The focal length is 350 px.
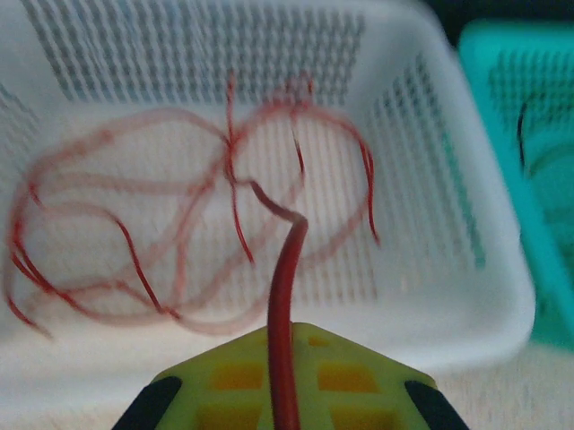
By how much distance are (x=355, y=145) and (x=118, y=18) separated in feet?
0.680

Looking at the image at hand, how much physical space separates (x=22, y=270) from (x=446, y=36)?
38.5 cm

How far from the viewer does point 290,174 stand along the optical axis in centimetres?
30.7

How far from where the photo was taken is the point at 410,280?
250 millimetres

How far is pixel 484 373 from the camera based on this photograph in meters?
0.271

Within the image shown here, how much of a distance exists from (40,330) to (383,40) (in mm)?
321

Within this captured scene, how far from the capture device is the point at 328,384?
0.071m

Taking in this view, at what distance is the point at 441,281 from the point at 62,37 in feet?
1.001

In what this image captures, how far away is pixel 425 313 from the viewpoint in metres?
0.233

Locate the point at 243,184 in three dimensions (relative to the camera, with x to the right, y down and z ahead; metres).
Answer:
(-0.037, -0.026, 0.297)

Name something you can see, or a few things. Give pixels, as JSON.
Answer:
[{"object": "red cable", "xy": [284, 296]}]

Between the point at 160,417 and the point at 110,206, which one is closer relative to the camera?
the point at 160,417

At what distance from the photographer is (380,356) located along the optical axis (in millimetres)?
72

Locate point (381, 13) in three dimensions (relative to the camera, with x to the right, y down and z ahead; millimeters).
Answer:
(71, -151, 260)

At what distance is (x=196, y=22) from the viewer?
0.247 meters

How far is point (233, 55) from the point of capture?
27.3 cm

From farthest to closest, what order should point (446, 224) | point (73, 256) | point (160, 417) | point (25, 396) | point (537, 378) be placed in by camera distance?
1. point (537, 378)
2. point (73, 256)
3. point (446, 224)
4. point (25, 396)
5. point (160, 417)
